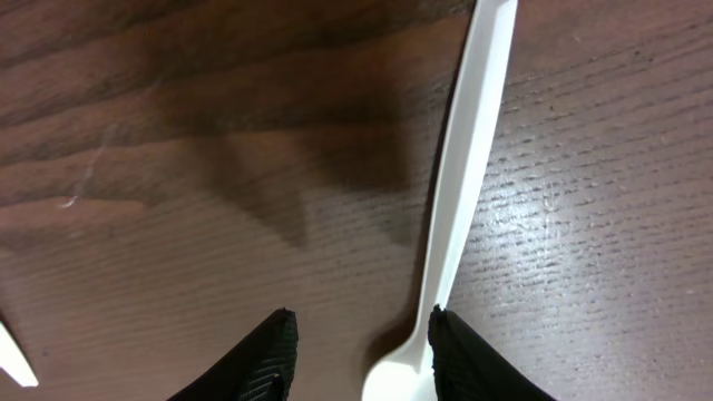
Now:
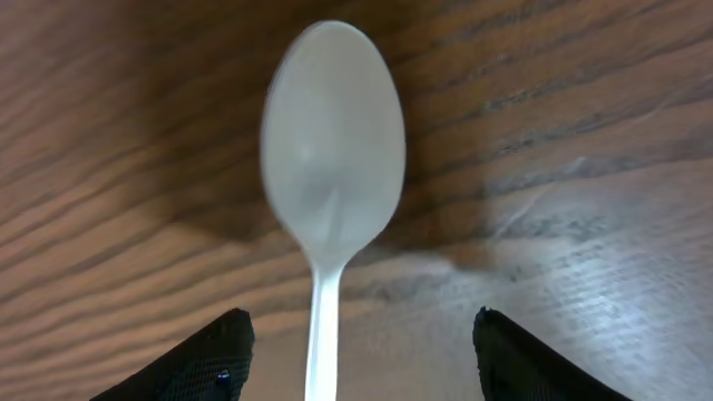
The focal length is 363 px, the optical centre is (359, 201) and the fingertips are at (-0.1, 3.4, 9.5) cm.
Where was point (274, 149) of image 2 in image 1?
out of view
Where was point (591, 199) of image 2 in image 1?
[141, 167]
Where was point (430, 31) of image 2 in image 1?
out of view
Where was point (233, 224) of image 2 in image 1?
out of view
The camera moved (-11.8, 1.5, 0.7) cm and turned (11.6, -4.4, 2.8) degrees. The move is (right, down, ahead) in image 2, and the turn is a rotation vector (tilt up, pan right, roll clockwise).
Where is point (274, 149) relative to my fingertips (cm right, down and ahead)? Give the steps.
Match in image 1: out of view, so can't triangulate
Depth by eye ≈ 9.5 cm
Right of the camera = (x - centre x) * depth / focal length = (274 - 359) * 9.5 / 363 = -2.2 cm
Down from the camera = (y - centre y) * depth / focal length = (149 - 201) * 9.5 / 363 = -1.4 cm
From the fingertips = (right, down, depth) - fingertips = (-2.2, -1.4, 9.5) - (-0.1, 3.4, 9.5) = (-2.1, -4.8, 0.0) cm
Between the fingers? no
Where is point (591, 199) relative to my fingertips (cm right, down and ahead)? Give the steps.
Match in image 1: (141, 167)
Lens distortion: small
With the camera's turn undone = (141, 167) rotated by (-11.6, 4.4, -2.8) degrees = (177, 250)
Shift in x = 177 - 591 = -414 px
Pixels from centre = 177 - 359 = -182 px
Depth = (focal length * move right - pixels from centre * move ahead) / shift = (363 * (-11.8) - (-182) * 0.7) / (-414) = (-4283.4 - (-127.4)) / (-414) = -4156 / (-414) = 10.0 cm
Right of the camera = (x - centre x) * depth / focal length = (591 - 359) * 10.0 / 363 = 6.4 cm
Down from the camera = (y - centre y) * depth / focal length = (199 - 201) * 10.0 / 363 = -0.1 cm
From the fingertips = (right, down, depth) - fingertips = (6.4, -0.1, 10.0) - (-0.1, 3.4, 9.5) = (6.5, -3.5, 0.5) cm
Between the fingers? no
